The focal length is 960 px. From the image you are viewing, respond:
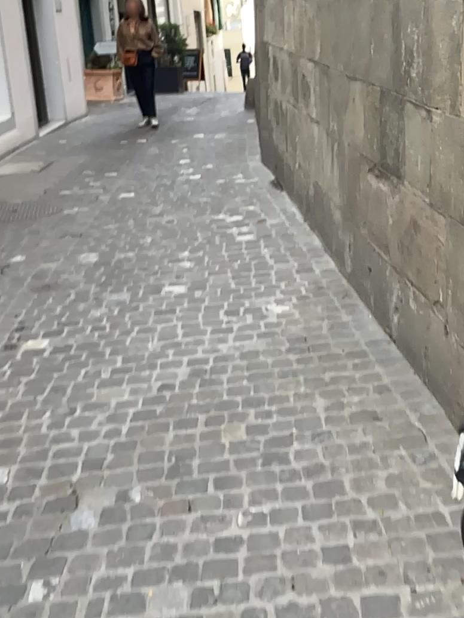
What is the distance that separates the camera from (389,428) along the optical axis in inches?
127

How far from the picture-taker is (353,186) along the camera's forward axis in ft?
14.5

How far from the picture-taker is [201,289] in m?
4.87

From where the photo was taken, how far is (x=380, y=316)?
413 centimetres

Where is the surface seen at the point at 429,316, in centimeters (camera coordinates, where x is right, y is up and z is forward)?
(69, -3, 334)

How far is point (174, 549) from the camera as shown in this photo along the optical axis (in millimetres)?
2697

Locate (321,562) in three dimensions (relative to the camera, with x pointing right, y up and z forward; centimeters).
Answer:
(24, -66, 256)

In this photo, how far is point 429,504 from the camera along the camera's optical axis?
2747 mm

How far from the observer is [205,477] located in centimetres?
305

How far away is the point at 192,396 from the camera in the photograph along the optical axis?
3.64 m

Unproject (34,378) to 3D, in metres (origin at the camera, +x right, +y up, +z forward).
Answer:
(-0.80, -0.28, 3.99)

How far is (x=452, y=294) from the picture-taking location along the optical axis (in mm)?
3090
